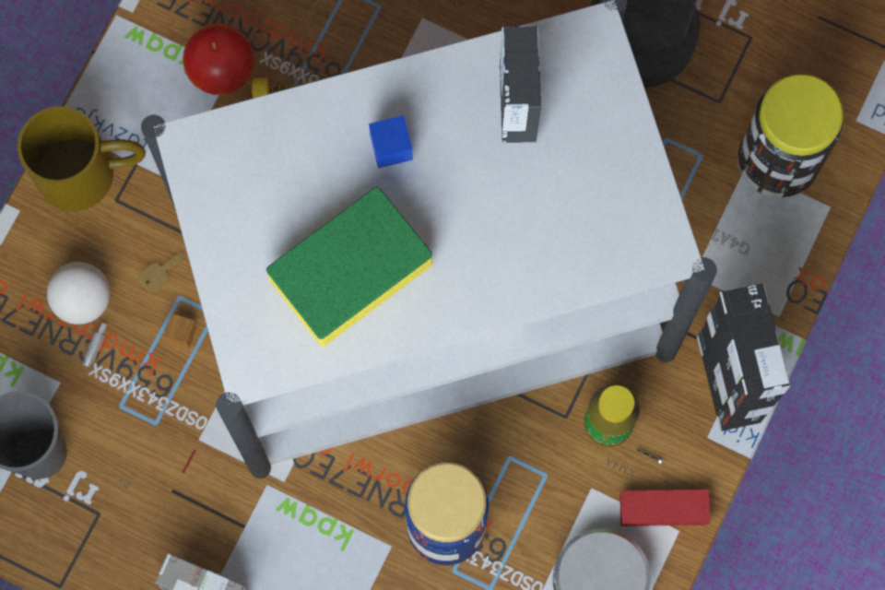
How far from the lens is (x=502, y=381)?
1.893 meters

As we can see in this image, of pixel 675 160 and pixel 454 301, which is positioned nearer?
pixel 454 301

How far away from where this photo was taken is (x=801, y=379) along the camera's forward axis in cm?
272.8

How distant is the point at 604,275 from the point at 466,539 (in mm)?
265

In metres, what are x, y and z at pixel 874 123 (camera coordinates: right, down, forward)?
(0.408, -0.162, 1.971)

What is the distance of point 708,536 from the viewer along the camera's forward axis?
1874mm

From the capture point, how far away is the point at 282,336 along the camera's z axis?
1.620 metres

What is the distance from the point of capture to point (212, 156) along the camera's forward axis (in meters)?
1.657

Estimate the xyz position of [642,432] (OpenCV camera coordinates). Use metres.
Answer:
(0.182, 0.125, 1.897)

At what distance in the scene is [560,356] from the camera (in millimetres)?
1899

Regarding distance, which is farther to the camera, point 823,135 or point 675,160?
point 675,160

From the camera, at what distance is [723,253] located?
6.362 feet

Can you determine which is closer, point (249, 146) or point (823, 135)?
point (249, 146)

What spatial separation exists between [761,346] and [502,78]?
13.17 inches

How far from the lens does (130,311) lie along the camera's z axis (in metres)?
1.925

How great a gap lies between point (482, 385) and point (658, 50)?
357 mm

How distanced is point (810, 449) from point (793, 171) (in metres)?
0.909
